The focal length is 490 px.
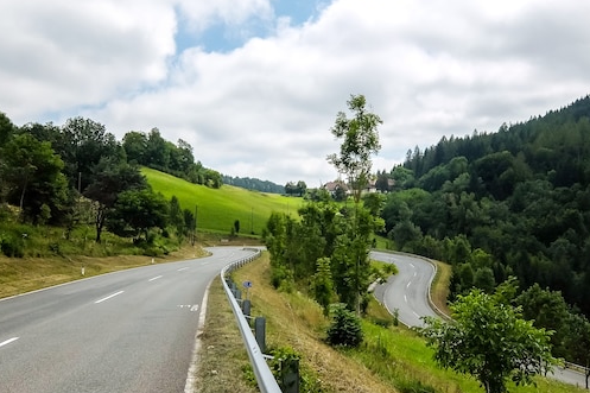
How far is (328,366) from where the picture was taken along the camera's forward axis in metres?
8.76

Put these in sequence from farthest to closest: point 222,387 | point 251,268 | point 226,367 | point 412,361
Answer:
point 251,268 → point 412,361 → point 226,367 → point 222,387

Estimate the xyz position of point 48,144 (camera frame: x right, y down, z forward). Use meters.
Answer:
(-21.21, -4.50, 42.65)

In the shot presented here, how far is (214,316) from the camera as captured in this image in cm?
1361

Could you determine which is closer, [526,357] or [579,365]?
[526,357]

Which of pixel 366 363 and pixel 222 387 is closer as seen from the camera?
pixel 222 387

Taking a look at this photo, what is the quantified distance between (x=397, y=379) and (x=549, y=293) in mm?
68981

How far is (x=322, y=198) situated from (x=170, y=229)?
5358cm

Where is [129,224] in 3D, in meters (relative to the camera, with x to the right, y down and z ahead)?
(-19.45, 3.35, 58.73)

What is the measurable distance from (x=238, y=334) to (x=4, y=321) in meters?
6.09

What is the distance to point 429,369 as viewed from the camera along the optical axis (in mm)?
17192

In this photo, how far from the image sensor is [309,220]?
3572 centimetres

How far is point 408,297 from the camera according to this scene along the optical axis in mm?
65411

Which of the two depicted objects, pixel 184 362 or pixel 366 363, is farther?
pixel 366 363

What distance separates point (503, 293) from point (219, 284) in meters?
15.7

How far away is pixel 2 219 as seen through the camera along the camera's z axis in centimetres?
3341

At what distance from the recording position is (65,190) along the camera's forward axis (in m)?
47.3

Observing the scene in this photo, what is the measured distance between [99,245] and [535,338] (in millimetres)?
40156

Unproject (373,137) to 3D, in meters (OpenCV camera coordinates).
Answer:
(3.74, -2.83, 23.45)

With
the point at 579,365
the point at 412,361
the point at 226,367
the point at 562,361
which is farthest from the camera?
the point at 579,365

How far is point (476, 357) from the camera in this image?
34.0 ft

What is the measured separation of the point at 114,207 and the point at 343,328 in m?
49.0

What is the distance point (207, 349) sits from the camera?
361 inches
